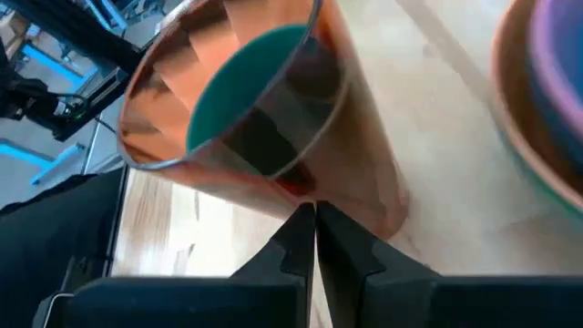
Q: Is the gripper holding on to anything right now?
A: Nothing that I can see
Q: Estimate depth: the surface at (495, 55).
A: Around 12.6 cm.
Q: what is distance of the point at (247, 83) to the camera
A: 13.3 cm from the camera.
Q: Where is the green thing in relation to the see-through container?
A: The green thing is inside the see-through container.
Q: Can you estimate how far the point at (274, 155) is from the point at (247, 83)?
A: approx 5.9 cm
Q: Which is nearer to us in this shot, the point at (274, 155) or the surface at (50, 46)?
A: The point at (274, 155), I think.
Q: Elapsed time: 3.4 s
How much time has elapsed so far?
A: 3.4 seconds have elapsed.
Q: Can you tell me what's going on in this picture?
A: A dark gripper points toward a see-through reddish cup lying tipped on a light wooden surface with something green inside it, while colourful rounded items sit at the right edge.
